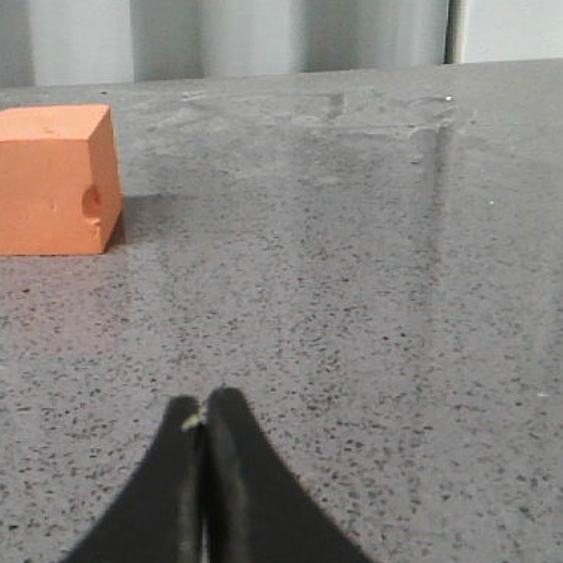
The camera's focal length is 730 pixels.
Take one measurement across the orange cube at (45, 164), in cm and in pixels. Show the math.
Real size: about 8.2 cm
Endpoints: (43, 107), (49, 255)
Size in the image = sqrt((49 - 43)^2 + (255 - 107)^2) = 148 px
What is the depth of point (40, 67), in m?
0.72
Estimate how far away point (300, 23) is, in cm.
69.3
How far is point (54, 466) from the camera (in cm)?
23.6
